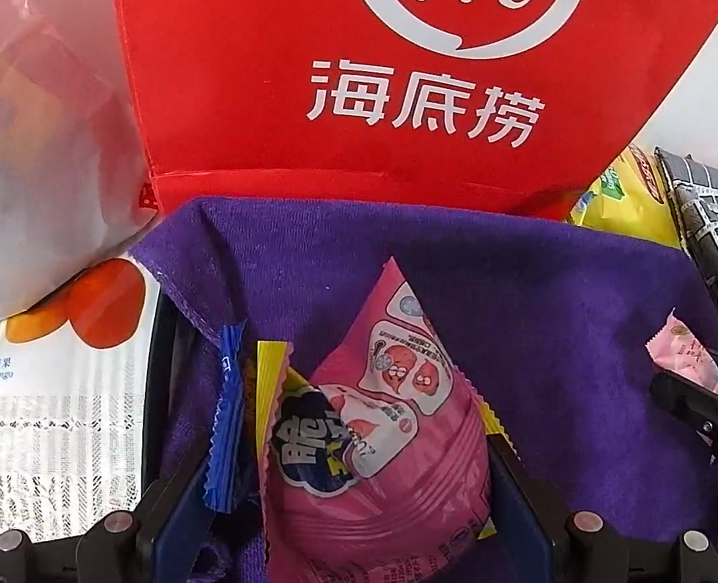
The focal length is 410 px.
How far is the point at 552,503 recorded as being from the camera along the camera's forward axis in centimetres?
7.2

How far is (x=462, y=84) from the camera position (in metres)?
0.14

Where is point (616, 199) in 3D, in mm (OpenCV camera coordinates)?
(169, -65, 227)

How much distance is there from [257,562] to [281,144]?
159 mm

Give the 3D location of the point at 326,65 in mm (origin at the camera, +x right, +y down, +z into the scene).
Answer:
(-11, -80, 128)

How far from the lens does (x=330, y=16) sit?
112mm

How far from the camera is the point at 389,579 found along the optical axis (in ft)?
0.28

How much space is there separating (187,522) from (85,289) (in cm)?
14.9

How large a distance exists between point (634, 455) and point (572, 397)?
5.3 centimetres

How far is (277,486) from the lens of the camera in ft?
0.30

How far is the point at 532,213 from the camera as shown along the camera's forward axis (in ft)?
0.67

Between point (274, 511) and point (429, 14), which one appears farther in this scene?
point (429, 14)

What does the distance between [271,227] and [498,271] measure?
0.383 ft

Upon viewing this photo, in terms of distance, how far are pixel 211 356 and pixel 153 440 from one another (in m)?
0.04

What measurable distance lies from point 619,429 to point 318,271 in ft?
0.58

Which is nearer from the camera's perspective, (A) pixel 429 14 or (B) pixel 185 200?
(A) pixel 429 14

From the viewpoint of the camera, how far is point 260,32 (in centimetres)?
11.2

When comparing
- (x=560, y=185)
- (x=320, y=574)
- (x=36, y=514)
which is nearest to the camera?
(x=320, y=574)

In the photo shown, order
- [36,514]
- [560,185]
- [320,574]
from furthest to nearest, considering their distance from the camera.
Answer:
[560,185], [36,514], [320,574]

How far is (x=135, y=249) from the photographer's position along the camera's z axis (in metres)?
0.15

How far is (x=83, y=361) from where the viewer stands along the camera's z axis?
15.1cm

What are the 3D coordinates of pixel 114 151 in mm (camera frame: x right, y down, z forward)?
(-116, -70, 162)

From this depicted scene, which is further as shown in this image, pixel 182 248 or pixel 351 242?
pixel 351 242
